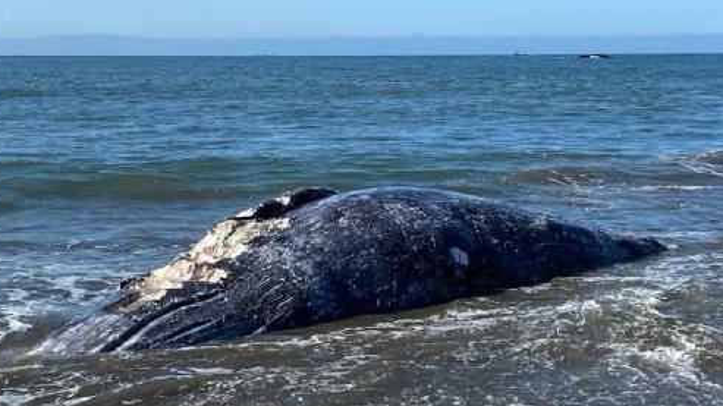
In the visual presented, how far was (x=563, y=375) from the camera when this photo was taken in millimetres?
6101

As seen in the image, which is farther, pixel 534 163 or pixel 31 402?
pixel 534 163

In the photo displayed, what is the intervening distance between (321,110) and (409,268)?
28.7m

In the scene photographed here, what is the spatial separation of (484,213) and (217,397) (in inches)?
129

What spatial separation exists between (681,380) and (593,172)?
11310mm

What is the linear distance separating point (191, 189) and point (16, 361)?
30.1ft

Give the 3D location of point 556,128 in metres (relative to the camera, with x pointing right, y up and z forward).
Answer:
(5.45, 2.09, 27.53)

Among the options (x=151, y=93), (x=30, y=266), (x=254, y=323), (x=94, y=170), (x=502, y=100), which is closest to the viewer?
(x=254, y=323)

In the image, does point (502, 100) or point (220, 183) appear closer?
point (220, 183)

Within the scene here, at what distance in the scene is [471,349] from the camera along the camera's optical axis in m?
6.68

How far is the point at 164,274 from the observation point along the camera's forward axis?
24.1 ft

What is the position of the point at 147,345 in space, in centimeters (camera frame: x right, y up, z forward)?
(-146, -97, 679)

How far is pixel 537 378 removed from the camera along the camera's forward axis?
19.9 feet

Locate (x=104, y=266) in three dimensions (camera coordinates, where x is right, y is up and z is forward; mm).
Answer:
(-2559, -628, 9917)

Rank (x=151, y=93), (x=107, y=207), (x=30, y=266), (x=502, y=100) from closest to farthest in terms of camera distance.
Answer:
1. (x=30, y=266)
2. (x=107, y=207)
3. (x=502, y=100)
4. (x=151, y=93)

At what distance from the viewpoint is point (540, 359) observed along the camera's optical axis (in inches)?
252

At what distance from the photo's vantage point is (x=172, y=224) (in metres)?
12.6

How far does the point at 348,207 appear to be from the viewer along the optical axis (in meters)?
7.86

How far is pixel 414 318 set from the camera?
747 centimetres

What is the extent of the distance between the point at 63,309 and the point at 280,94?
42.4 meters

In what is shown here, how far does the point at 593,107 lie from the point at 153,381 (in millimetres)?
32777

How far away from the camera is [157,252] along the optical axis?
10566mm

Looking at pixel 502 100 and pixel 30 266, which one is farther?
pixel 502 100
